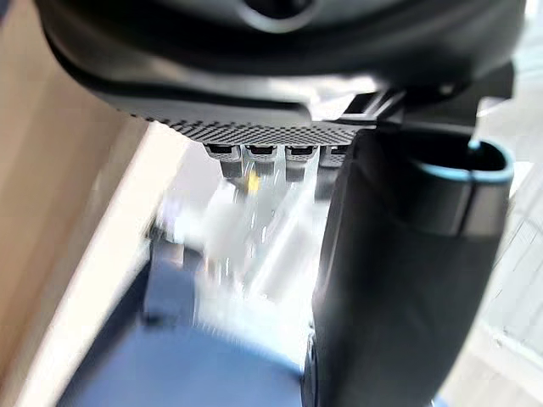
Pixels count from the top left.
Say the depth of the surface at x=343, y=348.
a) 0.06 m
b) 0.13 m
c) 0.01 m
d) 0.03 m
a

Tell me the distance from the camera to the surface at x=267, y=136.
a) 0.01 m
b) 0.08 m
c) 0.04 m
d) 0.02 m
b

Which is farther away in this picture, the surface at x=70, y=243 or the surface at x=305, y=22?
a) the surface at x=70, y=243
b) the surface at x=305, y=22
a

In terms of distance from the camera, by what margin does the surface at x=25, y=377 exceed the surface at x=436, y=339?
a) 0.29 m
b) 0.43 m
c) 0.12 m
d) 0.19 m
d

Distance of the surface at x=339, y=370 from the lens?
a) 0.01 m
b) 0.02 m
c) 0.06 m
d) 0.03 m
c

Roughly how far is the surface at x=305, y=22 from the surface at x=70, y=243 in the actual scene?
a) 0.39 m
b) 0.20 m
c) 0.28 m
c

